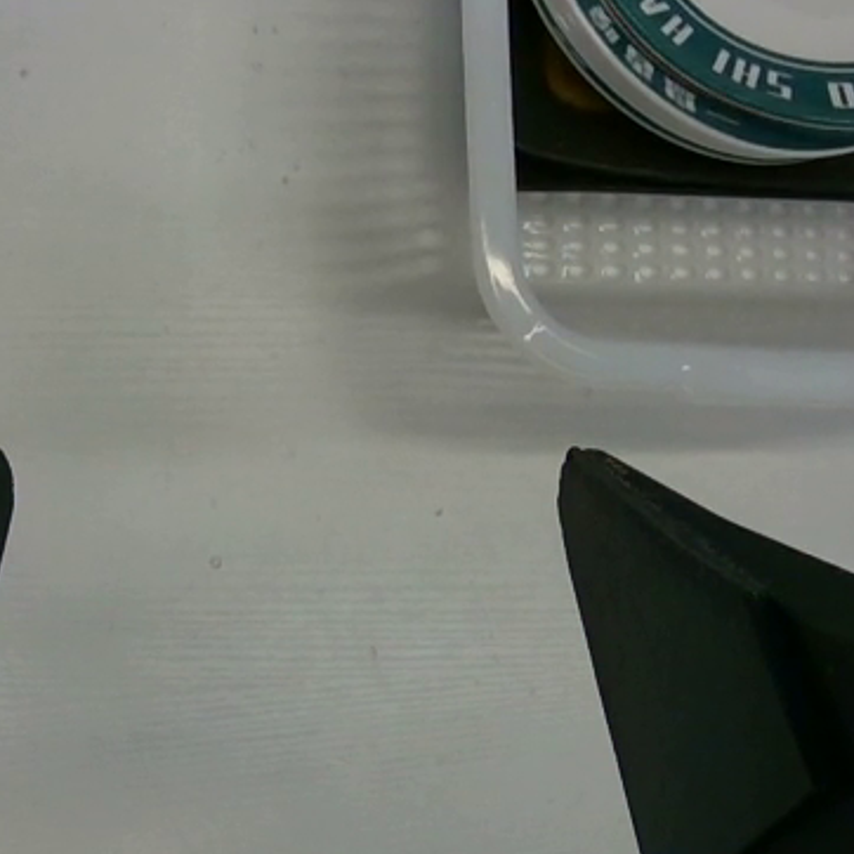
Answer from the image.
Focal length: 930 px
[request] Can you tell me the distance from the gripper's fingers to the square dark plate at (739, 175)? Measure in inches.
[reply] roughly 10.3 inches
